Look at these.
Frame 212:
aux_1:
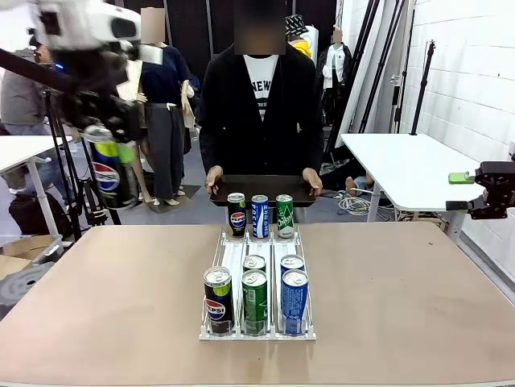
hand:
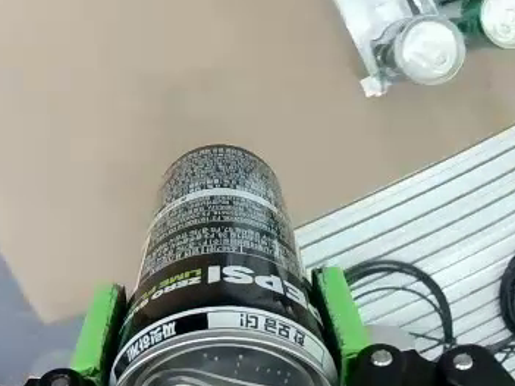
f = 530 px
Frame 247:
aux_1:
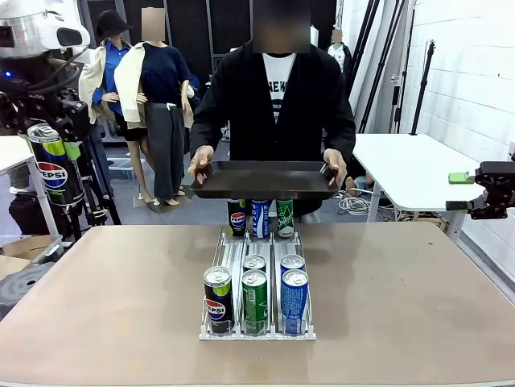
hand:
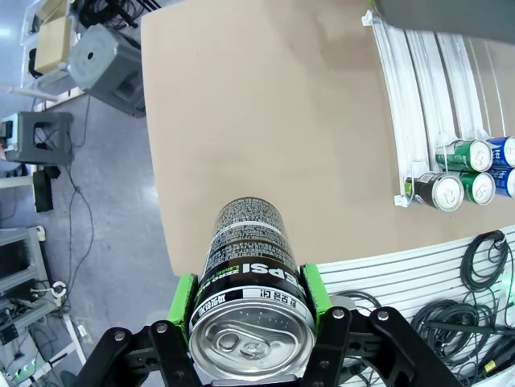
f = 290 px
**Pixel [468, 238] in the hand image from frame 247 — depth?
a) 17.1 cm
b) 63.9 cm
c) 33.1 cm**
b

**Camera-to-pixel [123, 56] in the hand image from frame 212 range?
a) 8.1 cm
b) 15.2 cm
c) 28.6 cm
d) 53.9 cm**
d

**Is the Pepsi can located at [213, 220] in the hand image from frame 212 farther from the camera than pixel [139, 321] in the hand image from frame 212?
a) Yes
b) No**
a

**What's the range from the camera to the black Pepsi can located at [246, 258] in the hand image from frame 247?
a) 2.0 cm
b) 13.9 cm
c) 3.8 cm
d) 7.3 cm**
b

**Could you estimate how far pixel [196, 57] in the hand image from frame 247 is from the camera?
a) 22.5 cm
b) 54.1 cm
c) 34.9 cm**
b

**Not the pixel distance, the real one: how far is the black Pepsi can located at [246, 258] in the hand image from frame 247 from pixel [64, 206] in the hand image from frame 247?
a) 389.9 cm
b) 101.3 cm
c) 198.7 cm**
c

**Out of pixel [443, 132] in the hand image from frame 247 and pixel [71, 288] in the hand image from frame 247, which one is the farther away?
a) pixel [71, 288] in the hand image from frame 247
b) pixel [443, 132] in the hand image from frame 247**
a

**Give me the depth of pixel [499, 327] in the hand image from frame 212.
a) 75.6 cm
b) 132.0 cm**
a

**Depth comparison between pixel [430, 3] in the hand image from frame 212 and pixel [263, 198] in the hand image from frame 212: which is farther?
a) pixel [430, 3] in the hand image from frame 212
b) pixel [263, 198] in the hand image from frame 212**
a

